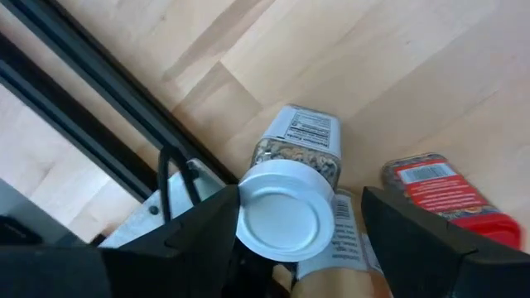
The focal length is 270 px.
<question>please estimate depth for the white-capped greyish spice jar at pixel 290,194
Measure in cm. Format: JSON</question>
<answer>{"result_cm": 10.3}</answer>
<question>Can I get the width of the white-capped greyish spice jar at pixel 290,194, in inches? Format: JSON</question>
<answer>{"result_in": 1.5}</answer>
